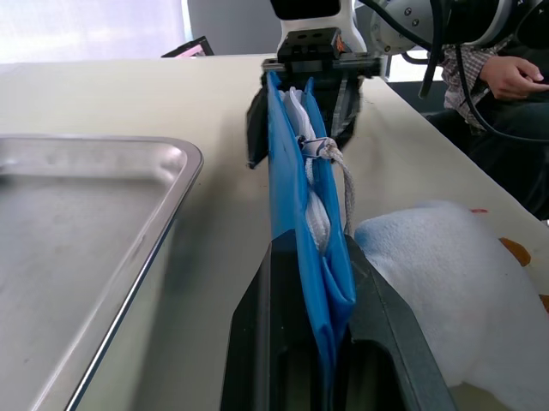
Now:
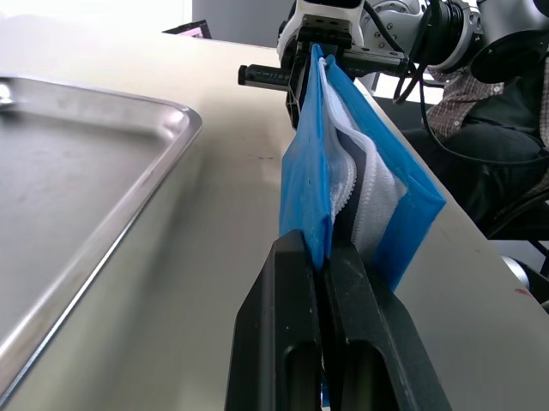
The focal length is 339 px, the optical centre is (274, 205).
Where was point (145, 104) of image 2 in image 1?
[138, 145]
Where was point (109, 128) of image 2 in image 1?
[105, 178]
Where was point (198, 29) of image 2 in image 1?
[198, 47]
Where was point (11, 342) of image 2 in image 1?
out of view
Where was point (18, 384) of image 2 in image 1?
out of view
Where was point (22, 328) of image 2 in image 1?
out of view
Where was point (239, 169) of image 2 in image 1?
[253, 205]
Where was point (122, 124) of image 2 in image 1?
[118, 171]
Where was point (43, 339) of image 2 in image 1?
out of view
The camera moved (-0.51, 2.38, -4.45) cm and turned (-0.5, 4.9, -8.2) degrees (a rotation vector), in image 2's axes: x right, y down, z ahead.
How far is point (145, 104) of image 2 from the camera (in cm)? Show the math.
In image 1: (138, 145)
Lens distortion: small
Corrected for the turn = (138, 145) rotated by (0.5, -4.9, 8.2) degrees = (114, 118)
Disparity in x = 114 − 145 = -31 px
Pixels from centre = 114 − 274 = -160 px
Depth = (focal length × move right − pixels from centre × move ahead) ÷ disparity = (339 × (-0.51) − (-160) × (-4.45)) ÷ (-31) = (-172.89 − 712) ÷ (-31) = -884.89 ÷ (-31) = 28.5 cm
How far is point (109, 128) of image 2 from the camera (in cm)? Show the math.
In image 1: (105, 178)
Lens distortion: small
Corrected for the turn = (105, 178) rotated by (0.5, -4.9, 8.2) degrees = (73, 147)
Disparity in x = 73 − 109 = -36 px
Pixels from centre = 73 − 274 = -201 px
Depth = (focal length × move right − pixels from centre × move ahead) ÷ disparity = (339 × (-0.51) − (-201) × (-4.45)) ÷ (-36) = (-172.89 − 894.45) ÷ (-36) = -1067.34 ÷ (-36) = 29.6 cm
